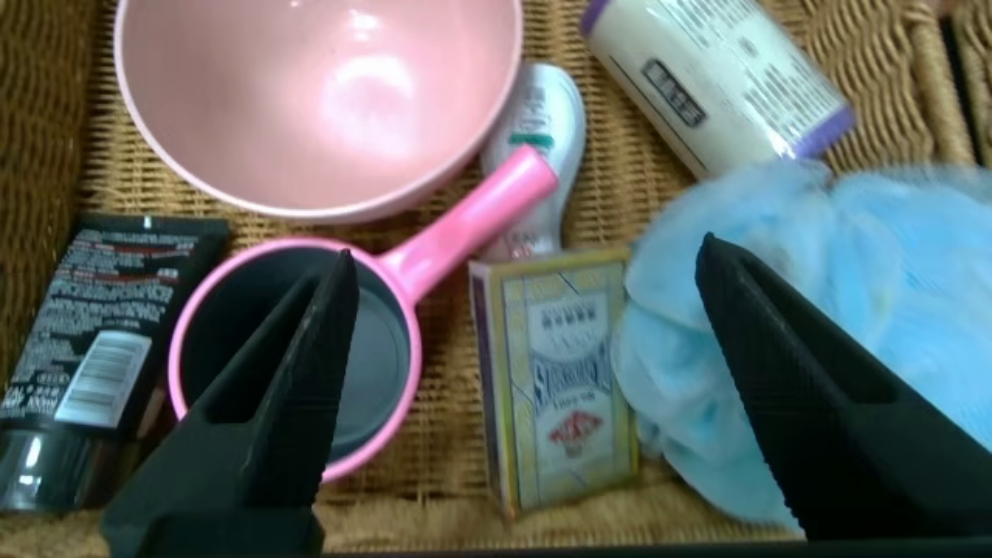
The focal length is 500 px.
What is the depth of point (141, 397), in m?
0.20
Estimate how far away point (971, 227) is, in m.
0.13
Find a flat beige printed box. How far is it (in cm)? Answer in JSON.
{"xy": [566, 380], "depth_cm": 18.4}
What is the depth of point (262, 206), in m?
0.17
